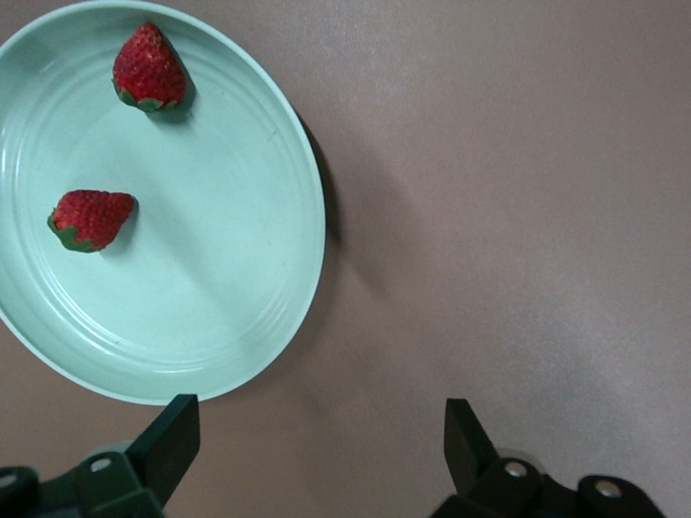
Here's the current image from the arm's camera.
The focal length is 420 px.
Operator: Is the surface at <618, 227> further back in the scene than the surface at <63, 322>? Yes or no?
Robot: No
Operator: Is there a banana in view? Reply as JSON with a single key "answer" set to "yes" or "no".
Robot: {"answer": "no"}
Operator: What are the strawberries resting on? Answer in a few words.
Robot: on the plate
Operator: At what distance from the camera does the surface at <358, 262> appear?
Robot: 0.221 m
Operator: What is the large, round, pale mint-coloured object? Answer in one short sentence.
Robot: It is a plate.
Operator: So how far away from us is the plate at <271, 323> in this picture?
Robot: 0.220 m
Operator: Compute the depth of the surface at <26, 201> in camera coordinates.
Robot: 0.231 m
